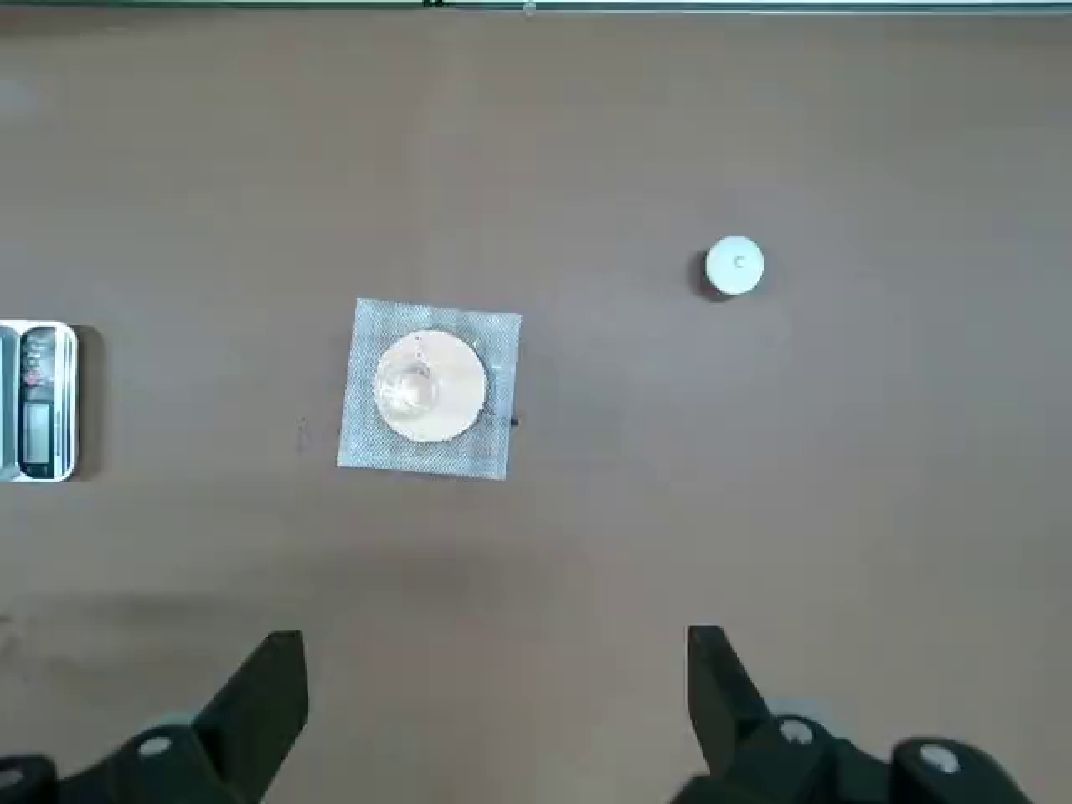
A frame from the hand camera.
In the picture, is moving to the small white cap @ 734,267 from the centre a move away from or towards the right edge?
towards
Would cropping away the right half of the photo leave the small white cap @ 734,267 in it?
no
